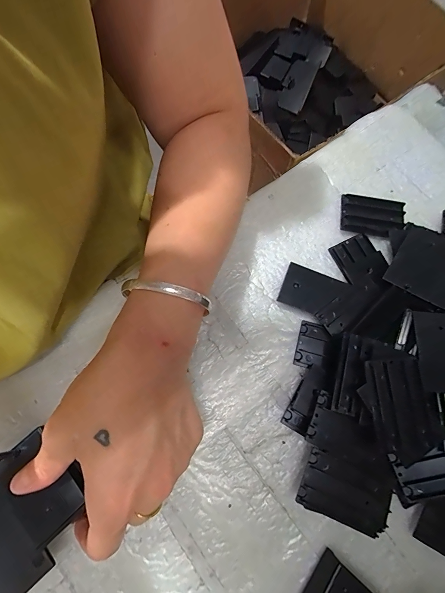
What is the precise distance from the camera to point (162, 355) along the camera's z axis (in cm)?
16.1

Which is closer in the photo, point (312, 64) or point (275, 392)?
point (275, 392)

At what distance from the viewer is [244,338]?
244 millimetres

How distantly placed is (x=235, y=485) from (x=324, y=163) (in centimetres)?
27.7

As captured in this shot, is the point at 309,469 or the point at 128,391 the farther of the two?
the point at 309,469

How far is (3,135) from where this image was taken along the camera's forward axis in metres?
0.124

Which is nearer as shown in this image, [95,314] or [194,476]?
[194,476]

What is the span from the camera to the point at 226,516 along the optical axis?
21.1 cm

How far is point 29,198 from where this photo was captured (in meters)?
0.143

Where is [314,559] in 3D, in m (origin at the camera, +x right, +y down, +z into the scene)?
(0.062, 0.179, 0.207)

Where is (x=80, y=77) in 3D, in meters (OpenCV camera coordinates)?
(-0.066, -0.102, 0.142)

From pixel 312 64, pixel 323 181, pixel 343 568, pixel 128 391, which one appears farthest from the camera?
pixel 312 64

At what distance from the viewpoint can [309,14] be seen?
93.0 centimetres

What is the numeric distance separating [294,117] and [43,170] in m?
0.892

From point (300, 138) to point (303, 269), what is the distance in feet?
2.516

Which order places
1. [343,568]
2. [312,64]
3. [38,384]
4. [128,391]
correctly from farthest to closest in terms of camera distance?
[312,64] → [38,384] → [343,568] → [128,391]

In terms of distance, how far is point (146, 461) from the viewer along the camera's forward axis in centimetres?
15.7

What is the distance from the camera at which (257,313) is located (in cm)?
24.8

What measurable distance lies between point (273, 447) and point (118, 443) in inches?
4.73

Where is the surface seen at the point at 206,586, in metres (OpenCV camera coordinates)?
(-0.011, 0.192, 0.202)

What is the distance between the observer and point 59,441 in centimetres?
16.0

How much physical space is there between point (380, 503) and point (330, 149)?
0.288 metres

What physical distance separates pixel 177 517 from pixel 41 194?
220 mm
